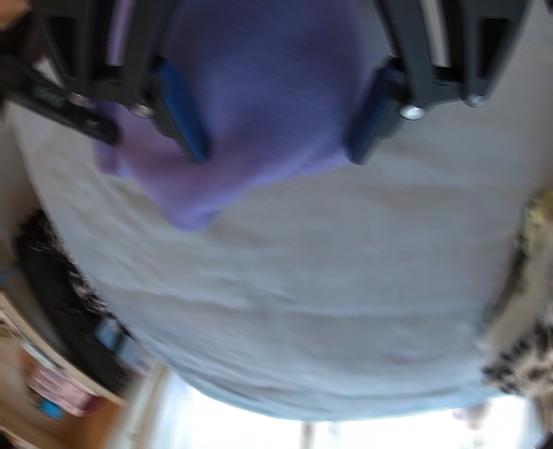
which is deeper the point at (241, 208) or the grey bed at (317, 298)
The grey bed at (317, 298).

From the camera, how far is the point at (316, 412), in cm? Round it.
Approximately 60 cm.

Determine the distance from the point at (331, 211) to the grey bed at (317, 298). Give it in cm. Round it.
Approximately 13 cm.

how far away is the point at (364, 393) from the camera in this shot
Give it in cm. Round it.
Approximately 44 cm.

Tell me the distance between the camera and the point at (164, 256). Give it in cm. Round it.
Approximately 32 cm.

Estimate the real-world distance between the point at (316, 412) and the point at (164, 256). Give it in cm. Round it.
Approximately 69 cm.

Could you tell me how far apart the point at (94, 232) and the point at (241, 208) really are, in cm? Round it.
Approximately 32 cm.

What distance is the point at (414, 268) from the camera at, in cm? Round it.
Approximately 23 cm.

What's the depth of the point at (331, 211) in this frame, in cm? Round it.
Approximately 22 cm.

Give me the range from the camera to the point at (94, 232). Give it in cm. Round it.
Approximately 35 cm.

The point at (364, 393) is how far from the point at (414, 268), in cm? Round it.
Approximately 42 cm.

